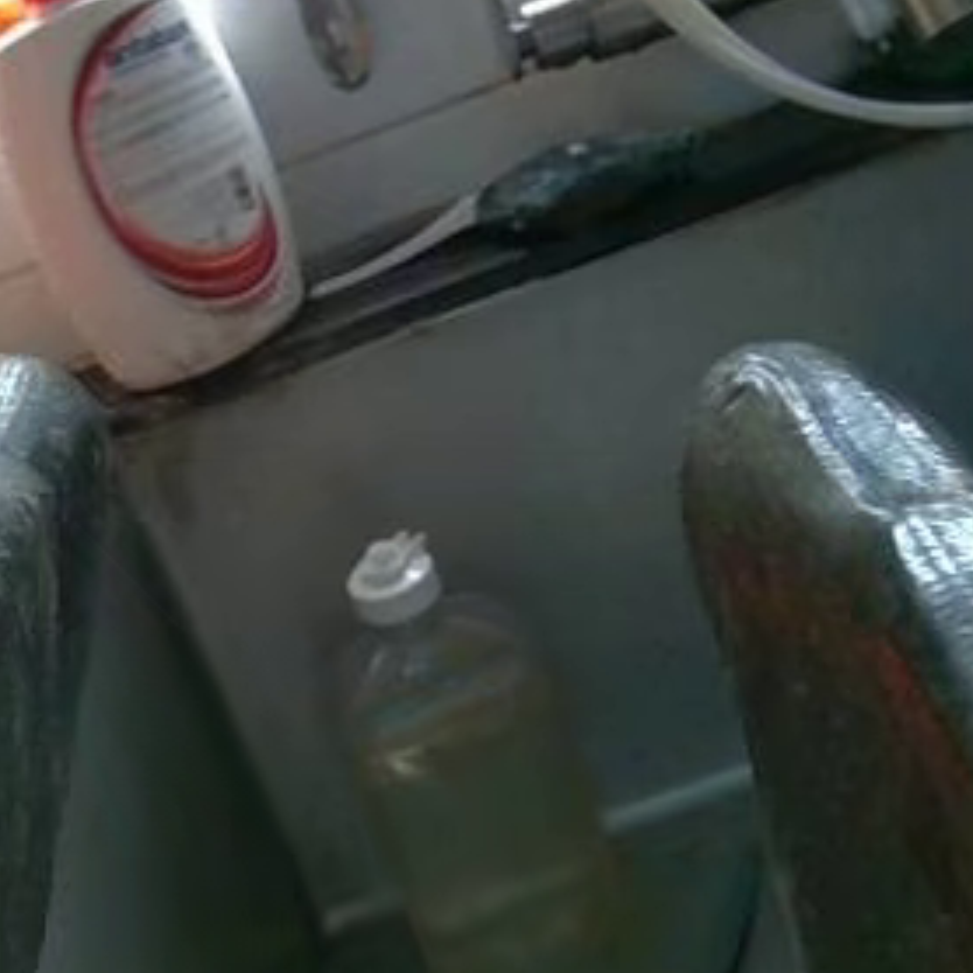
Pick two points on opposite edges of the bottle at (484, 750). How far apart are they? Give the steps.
True size: about 7.1 cm
Edge pixels: (369, 794), (563, 721)
Apparent size = sqrt((563 - 369)^2 + (794 - 721)^2) = 207 px
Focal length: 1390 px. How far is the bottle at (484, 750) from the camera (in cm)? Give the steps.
Depth = focal length * true size / apparent size = 1390 * 7.1 / 207 = 47.7 cm
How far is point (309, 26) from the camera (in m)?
0.512
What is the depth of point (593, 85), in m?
0.511
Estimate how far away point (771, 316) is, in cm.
47.4
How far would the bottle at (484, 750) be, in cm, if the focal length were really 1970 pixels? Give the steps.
Depth = focal length * true size / apparent size = 1970 * 7.1 / 207 = 67.6 cm
